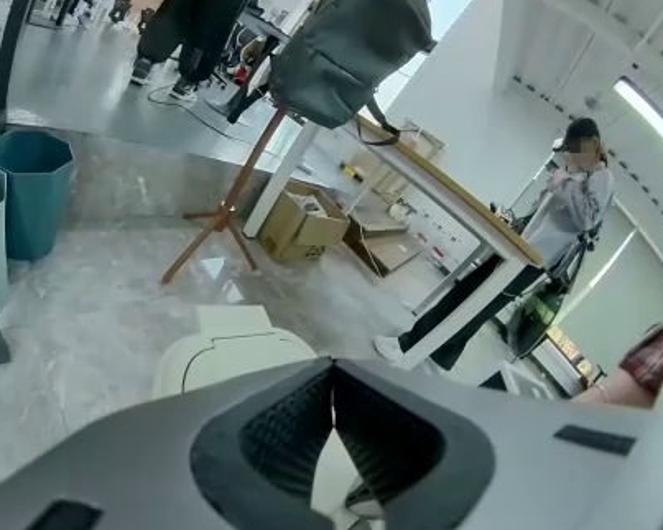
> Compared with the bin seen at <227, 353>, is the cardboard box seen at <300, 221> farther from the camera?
yes
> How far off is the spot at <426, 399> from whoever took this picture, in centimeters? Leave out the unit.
7.0
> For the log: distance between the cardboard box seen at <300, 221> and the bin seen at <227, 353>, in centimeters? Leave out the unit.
88.8
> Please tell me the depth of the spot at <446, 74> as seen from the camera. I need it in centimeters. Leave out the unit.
292.3
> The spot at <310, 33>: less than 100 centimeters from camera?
yes
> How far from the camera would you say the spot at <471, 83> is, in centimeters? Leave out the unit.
277.6
